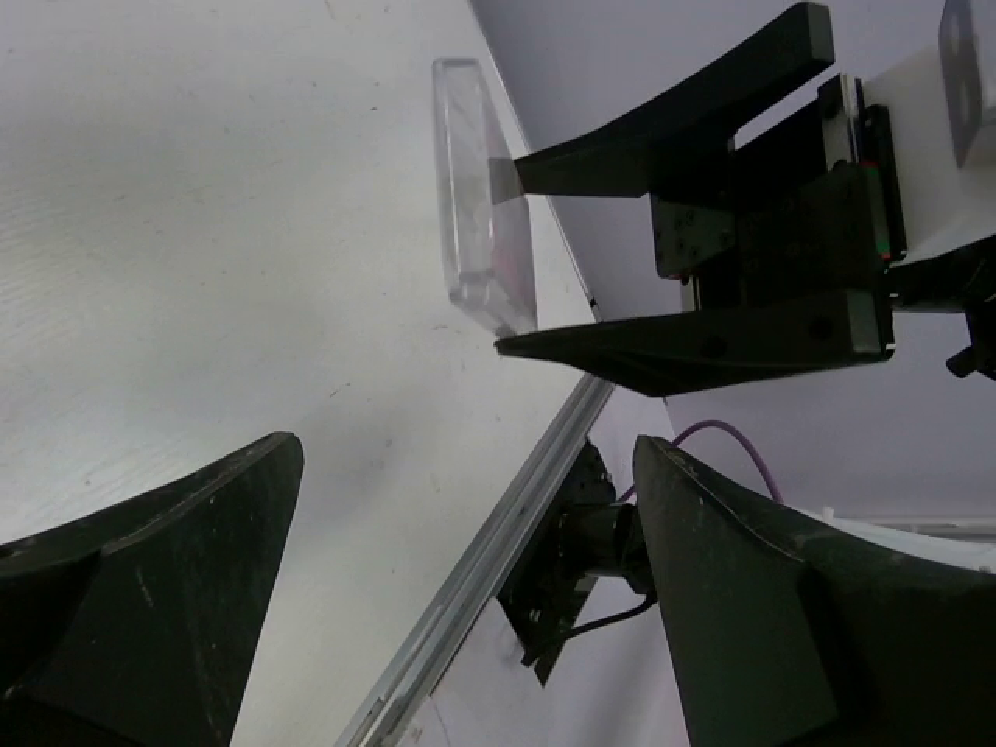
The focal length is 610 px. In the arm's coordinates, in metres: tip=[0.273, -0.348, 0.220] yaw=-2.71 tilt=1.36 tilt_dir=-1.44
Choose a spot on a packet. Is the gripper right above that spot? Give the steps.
Packet: pixel (480, 204)
Going straight down, the gripper lands at: (106, 502)
Offset right in the image ≈ 0.004 m
Offset up in the image ≈ 0.071 m
Image right, in the arm's axes = (cos(yaw), sin(yaw)) = (cos(-2.71), sin(-2.71)) = (-0.908, -0.418)
Image up, in the arm's axes = (-sin(yaw), cos(yaw)) = (0.418, -0.908)
Move = offset right × image right + offset up × image up = 0.004 × (-0.908, -0.418) + 0.071 × (0.418, -0.908) = (0.026, -0.066) m
Target = tip + move = (0.273, -0.348) + (0.026, -0.066) = (0.299, -0.414) m
Distance to move = √(0.026² + (-0.066)²) = 0.071 m
Lined up (within 0.02 m)? 0.071 ≥ 0.02, so no
